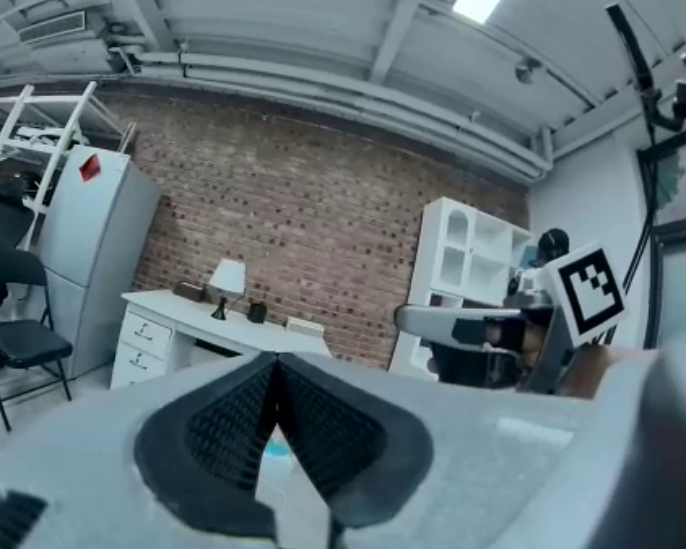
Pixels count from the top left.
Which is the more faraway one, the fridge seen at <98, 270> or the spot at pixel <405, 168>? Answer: The spot at pixel <405, 168>
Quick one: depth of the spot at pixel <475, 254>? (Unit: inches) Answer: 75.0 inches
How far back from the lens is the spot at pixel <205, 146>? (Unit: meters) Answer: 1.653 meters
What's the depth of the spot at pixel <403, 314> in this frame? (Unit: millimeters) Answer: 213 millimeters
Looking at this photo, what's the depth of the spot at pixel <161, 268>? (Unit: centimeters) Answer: 158.1 centimeters
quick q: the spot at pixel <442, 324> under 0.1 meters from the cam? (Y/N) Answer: N
